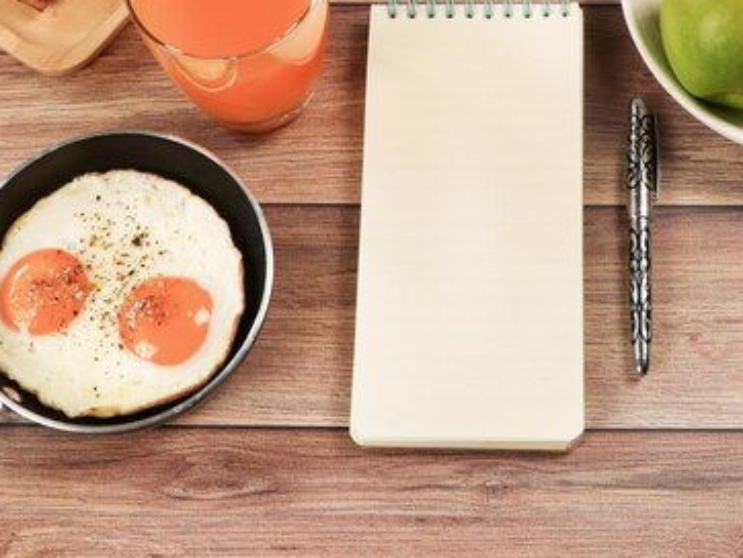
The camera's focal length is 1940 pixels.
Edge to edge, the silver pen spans 10 mm.
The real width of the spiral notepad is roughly 100 mm.
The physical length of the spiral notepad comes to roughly 199 mm.
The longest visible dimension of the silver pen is 124 mm.
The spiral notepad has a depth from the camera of 879 mm.
